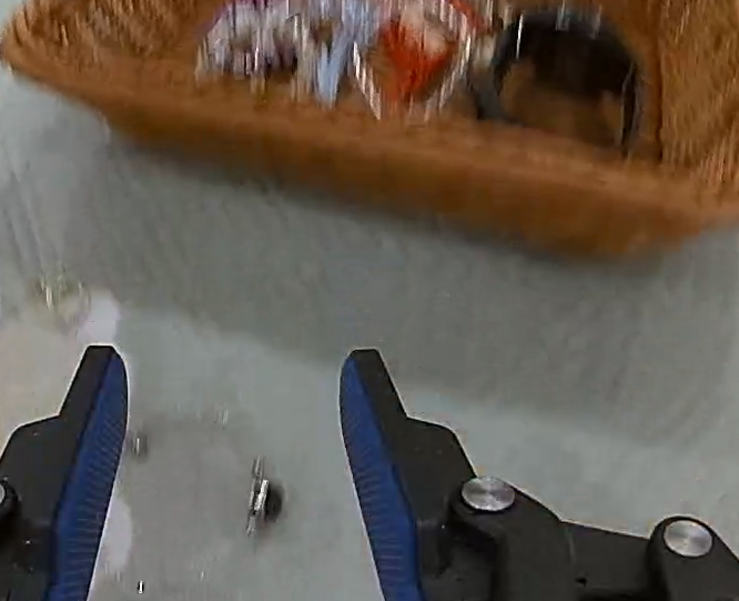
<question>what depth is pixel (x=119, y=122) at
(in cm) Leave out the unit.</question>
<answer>24.5</answer>
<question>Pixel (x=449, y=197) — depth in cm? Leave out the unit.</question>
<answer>21.8</answer>
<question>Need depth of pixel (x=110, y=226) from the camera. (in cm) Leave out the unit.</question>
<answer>24.8</answer>
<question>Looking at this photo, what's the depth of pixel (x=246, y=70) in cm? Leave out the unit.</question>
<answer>24.9</answer>
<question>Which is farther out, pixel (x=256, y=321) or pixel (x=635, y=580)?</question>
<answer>pixel (x=256, y=321)</answer>
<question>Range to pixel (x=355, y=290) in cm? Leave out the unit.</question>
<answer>23.0</answer>
